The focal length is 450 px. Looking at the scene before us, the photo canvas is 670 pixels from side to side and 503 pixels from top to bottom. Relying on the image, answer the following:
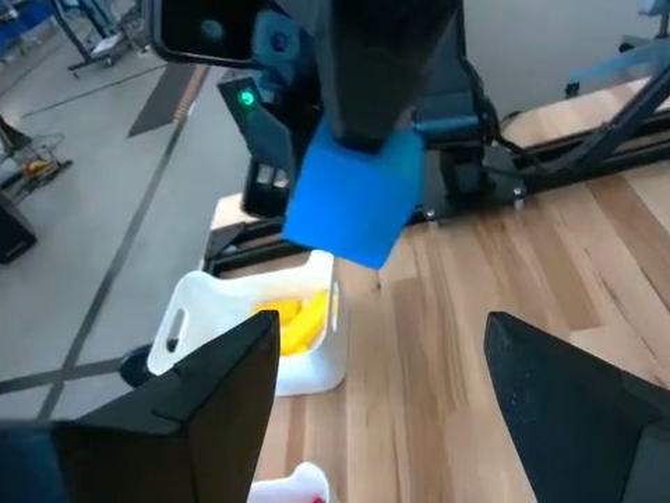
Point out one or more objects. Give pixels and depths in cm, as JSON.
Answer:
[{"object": "cube", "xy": [353, 197], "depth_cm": 12.5}]

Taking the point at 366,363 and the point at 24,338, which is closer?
the point at 366,363

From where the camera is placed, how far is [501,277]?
49.0 centimetres

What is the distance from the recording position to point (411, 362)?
0.457 m

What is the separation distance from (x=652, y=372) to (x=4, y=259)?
3766 mm

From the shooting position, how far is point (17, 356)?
233.5cm

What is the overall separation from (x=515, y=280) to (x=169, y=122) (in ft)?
13.080

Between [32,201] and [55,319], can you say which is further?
[32,201]

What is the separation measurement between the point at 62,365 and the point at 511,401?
2.513 meters

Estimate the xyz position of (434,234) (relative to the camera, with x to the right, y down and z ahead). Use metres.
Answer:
(0.127, -0.022, 0.572)

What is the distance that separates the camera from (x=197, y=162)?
3.209 m

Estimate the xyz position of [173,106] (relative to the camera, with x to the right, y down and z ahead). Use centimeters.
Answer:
(-146.9, -132.0, 417.7)

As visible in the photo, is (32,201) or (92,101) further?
(92,101)

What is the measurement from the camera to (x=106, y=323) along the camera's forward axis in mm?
2280

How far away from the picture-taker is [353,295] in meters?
0.547

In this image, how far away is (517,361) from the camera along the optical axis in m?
0.089

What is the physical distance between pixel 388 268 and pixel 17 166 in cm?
466.4

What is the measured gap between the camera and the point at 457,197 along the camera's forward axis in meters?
0.568
